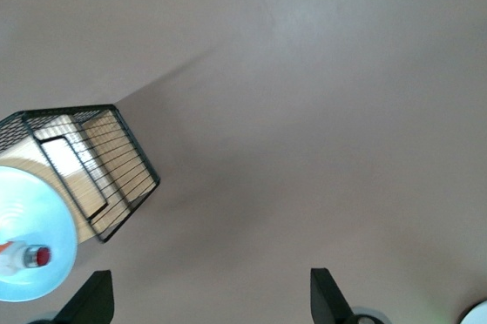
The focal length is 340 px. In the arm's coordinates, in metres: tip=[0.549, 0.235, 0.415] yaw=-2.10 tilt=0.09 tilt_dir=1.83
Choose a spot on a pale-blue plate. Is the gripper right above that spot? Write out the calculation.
Pale-blue plate: at (2, 203)
Where the gripper would land: (240, 143)
Gap right in the image: about -0.305 m
Gap up in the image: about -0.051 m
Image right, in the arm's axes = (cos(yaw), sin(yaw)) = (cos(-2.10), sin(-2.10)) = (-0.505, -0.863)
Image up, in the arm's axes = (-sin(yaw), cos(yaw)) = (0.863, -0.505)
Move = gap right * image right + gap up * image up = -0.305 * (-0.505, -0.863) + (-0.051) * (0.863, -0.505) = (0.110, 0.289) m
New position = tip + move = (0.549, 0.235) + (0.110, 0.289) = (0.659, 0.524) m
Length of the move = sqrt(0.110^2 + 0.289^2) = 0.309 m
Lined up (within 0.02 m)? 0.309 >= 0.02, so no
